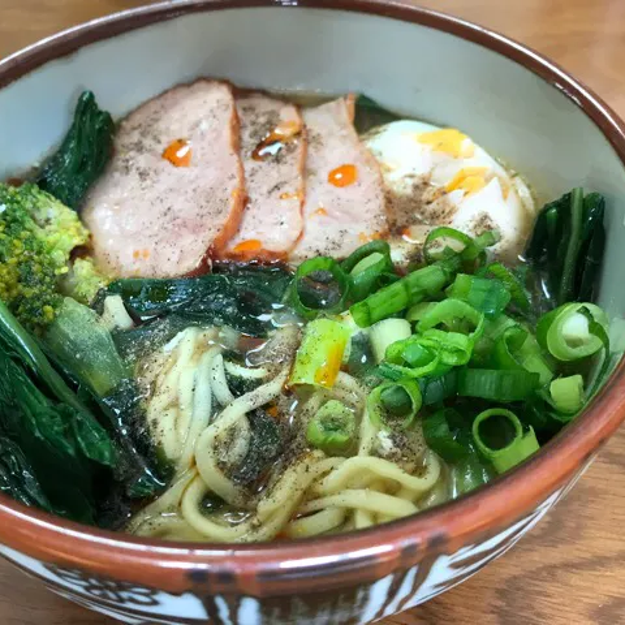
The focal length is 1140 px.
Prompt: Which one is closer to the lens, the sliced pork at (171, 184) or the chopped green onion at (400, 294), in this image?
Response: the chopped green onion

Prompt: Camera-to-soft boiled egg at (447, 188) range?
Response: about 281 millimetres

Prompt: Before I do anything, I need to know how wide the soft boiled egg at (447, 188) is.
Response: about 47 millimetres

